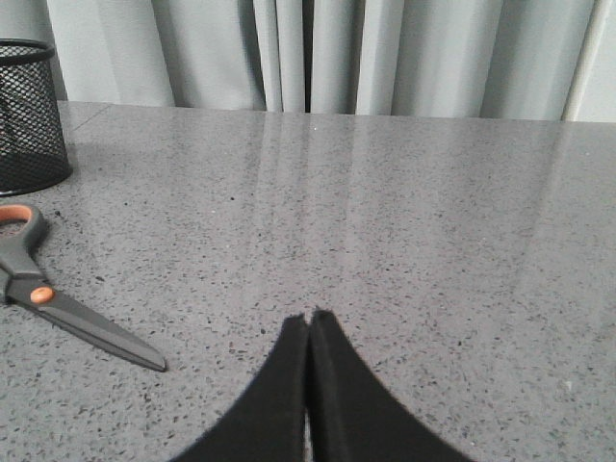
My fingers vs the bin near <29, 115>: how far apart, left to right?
Left 198 mm

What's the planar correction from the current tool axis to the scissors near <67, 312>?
Left 116 mm; down 50 mm

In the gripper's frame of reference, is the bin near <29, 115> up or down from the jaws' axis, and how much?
Up 22 mm

